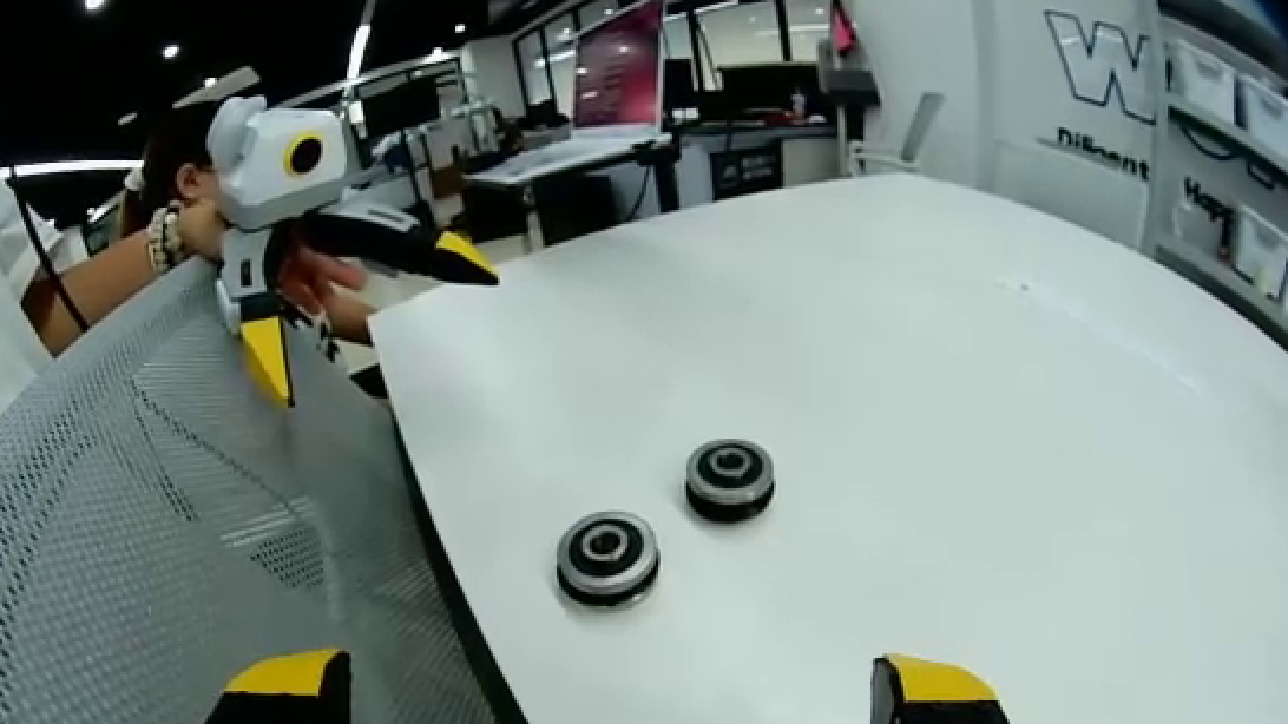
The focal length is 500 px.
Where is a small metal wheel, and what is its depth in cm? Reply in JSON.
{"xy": [609, 550], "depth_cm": 20.0}
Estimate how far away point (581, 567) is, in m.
0.20
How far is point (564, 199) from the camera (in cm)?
239.4
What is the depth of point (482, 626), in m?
0.20
